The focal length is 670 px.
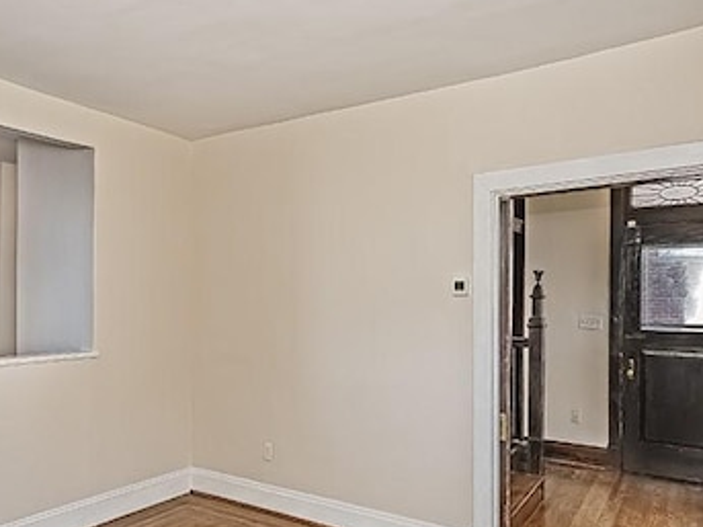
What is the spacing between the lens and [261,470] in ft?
14.3

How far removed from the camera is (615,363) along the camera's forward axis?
548 centimetres

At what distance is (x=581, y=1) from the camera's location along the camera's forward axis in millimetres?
2703

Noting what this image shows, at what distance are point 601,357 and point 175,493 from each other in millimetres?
3547

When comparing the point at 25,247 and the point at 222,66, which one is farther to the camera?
the point at 25,247

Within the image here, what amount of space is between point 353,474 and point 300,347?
0.84 meters

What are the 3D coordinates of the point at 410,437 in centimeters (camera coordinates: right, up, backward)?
(33, -98, -376)

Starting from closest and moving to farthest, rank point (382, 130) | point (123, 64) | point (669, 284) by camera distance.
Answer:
point (123, 64), point (382, 130), point (669, 284)

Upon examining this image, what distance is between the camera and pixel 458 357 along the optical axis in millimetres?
3614

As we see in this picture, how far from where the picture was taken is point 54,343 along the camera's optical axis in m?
4.29

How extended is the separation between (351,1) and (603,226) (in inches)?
148

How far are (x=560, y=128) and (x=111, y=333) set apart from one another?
9.47 ft

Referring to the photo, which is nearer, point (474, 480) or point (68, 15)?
point (68, 15)

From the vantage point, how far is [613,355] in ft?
18.0

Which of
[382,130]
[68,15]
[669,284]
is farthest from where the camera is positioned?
[669,284]

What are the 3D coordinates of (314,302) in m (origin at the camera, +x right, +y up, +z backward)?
(-0.24, -0.25, -4.18)

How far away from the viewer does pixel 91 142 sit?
4048mm

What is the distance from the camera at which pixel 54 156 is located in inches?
171

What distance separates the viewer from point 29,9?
2.63 m

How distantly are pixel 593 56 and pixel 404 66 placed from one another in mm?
880

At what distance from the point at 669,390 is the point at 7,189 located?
18.1 ft

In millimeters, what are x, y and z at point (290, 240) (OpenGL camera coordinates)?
(-402, 140, -4300)

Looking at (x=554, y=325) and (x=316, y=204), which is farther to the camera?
(x=554, y=325)
